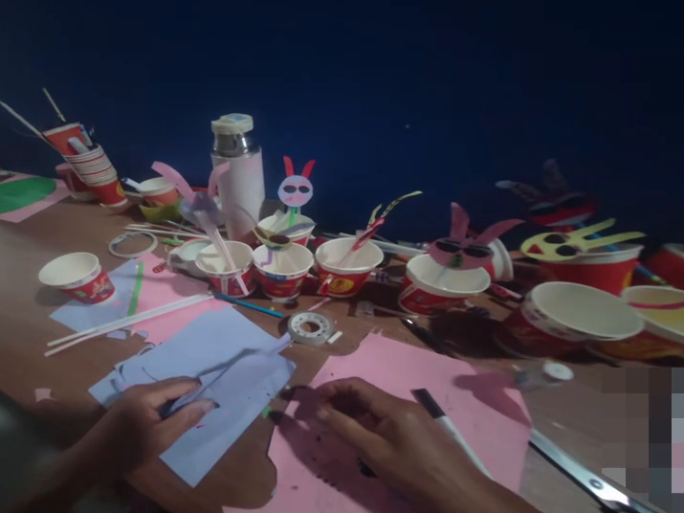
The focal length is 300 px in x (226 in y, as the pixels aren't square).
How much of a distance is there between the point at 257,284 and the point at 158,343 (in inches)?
6.36

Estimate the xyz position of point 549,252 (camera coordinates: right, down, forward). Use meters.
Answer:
(0.210, -0.004, 0.412)

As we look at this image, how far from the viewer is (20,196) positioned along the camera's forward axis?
1.843 feet

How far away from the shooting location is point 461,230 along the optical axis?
30.8cm

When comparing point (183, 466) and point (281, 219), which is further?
point (281, 219)

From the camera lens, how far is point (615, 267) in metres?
0.401

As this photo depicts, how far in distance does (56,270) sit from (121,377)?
195 millimetres

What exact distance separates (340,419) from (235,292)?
0.221m

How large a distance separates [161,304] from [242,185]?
0.244 m

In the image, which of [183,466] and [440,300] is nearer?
[183,466]

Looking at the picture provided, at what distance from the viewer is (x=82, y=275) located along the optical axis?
292mm

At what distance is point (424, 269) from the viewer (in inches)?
14.45

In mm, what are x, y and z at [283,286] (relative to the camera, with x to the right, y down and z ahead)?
(-69, 47, 359)

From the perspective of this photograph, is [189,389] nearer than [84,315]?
Yes

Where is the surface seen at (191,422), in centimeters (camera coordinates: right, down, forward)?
(-11.7, 18.0, 20.9)

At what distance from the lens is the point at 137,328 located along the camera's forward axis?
321 mm

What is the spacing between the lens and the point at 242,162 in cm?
37.0

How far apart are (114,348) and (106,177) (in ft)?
1.513

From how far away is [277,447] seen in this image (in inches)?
9.94

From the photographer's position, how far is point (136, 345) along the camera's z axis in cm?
30.2

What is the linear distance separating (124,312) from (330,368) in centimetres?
28.3
